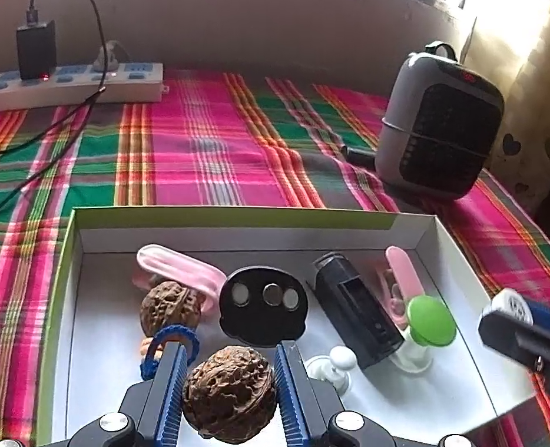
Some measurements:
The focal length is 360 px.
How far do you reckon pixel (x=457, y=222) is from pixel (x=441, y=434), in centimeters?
22.1
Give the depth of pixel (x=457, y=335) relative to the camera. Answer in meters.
0.214
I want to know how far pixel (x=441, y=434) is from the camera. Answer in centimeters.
15.8
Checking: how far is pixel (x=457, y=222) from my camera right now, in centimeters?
32.7
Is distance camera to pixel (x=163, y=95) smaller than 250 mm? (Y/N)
N
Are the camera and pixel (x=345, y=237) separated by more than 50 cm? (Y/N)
N
